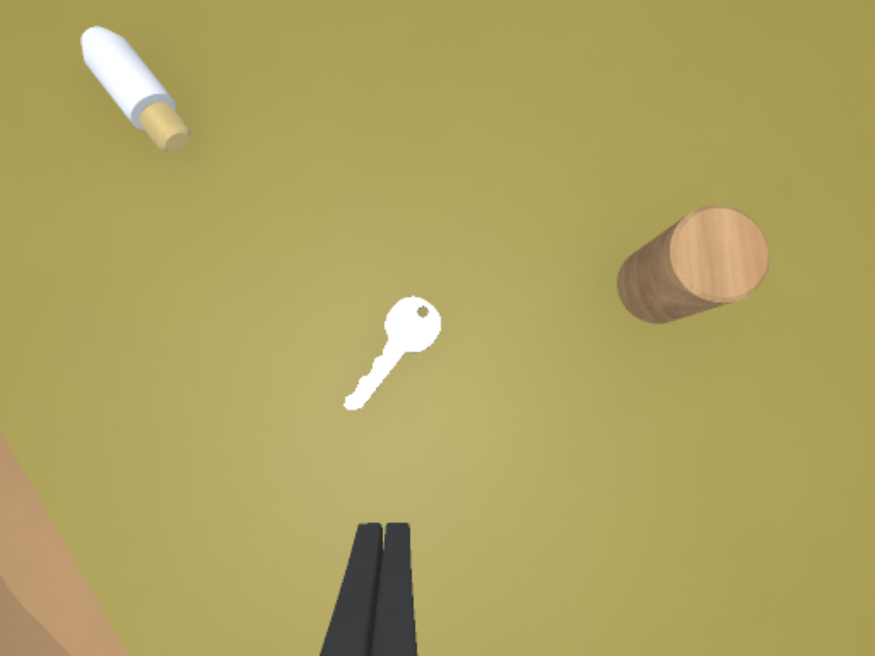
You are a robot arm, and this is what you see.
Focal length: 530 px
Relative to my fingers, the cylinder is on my right.
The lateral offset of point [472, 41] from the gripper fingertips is 0.03 meters right.
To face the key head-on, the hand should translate 0.00 meters right and 0.03 meters up.
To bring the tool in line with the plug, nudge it left.
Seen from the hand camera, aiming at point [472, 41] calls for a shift up.
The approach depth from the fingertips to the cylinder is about 0.04 meters.
